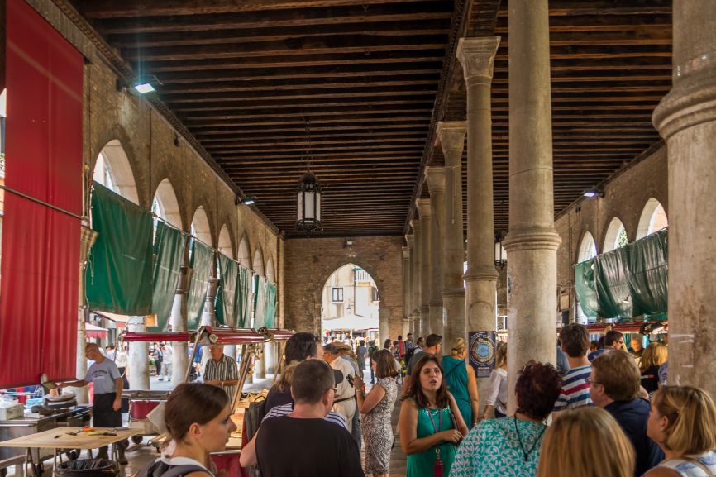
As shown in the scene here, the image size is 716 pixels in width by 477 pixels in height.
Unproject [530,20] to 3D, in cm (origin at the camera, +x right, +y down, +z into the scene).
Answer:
(150, -190, 621)

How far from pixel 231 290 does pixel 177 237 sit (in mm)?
5672

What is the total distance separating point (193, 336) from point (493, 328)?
4.15 metres

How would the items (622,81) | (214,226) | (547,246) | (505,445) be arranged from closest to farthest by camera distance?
(505,445), (547,246), (622,81), (214,226)

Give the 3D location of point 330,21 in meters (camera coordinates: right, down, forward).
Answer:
(-0.37, -2.90, 9.61)

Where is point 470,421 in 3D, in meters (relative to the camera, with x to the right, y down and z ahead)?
(0.95, 1.54, 6.05)

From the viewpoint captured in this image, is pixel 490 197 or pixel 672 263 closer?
pixel 672 263

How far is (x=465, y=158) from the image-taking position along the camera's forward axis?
54.6 feet

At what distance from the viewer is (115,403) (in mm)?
9214

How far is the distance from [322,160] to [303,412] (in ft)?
46.5

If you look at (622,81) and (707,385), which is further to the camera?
(622,81)

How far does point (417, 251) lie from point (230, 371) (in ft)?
39.7

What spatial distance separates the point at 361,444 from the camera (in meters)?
9.53

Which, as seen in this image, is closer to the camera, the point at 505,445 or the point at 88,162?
the point at 505,445

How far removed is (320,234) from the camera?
29.3 metres

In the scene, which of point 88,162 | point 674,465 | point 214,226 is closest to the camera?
point 674,465

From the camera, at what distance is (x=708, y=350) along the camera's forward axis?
2.47 metres

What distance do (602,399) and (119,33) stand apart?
28.8ft

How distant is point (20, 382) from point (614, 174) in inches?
609

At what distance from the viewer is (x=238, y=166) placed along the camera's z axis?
1786cm

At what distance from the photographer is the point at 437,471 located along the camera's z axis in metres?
4.18

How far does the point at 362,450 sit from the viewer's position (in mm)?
9519

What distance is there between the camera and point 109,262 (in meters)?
10.3
